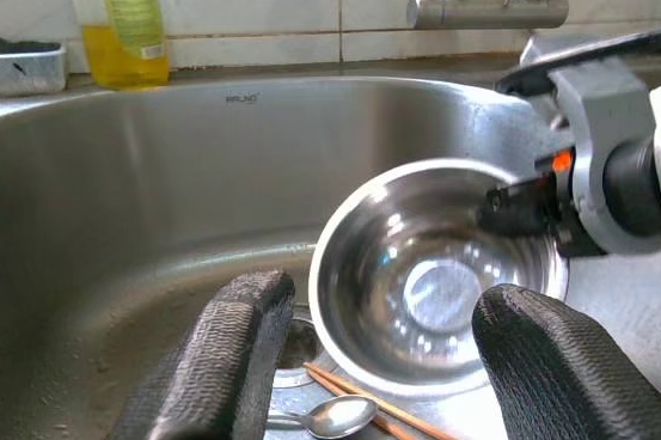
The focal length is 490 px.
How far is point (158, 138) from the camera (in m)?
0.449
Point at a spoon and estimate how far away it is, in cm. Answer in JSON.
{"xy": [337, 415], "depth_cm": 36.3}
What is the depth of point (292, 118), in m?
0.486
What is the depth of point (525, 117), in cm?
40.0
